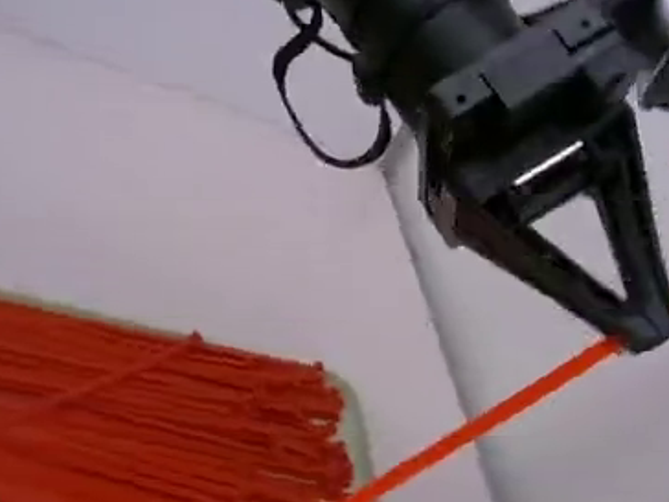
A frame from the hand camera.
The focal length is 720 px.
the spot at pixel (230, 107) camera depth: 0.89 meters
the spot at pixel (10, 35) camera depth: 0.78 meters
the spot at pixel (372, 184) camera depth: 0.93 meters
